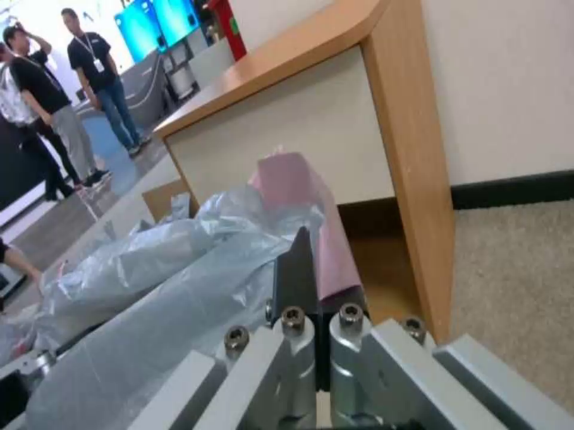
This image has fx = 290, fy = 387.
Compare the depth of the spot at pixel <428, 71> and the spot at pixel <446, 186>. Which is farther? The spot at pixel <446, 186>
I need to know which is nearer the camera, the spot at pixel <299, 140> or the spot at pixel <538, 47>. The spot at pixel <299, 140>
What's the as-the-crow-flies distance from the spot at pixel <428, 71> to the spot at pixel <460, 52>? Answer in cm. About 8 cm
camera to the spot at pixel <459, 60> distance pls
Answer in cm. About 59 cm
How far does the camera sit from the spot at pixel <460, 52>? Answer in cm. About 58 cm
